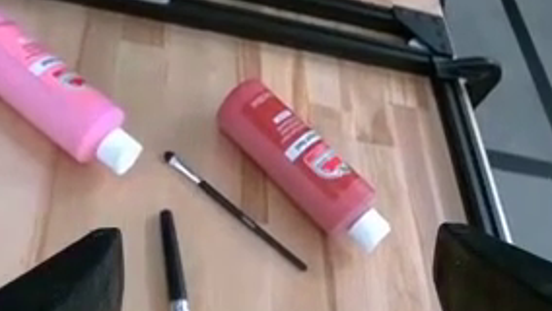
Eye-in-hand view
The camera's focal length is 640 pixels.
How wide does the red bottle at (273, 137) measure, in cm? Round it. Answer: 5 cm
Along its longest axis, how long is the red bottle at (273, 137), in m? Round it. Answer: 0.16 m
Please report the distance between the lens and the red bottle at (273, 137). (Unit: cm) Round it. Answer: 49 cm
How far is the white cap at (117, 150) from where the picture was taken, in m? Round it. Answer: 0.46 m
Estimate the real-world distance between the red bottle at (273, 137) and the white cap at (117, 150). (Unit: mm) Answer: 120 mm
